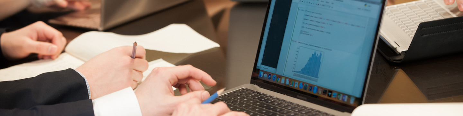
### Checking: how far is the curled page from my camera right now?
77.8 centimetres

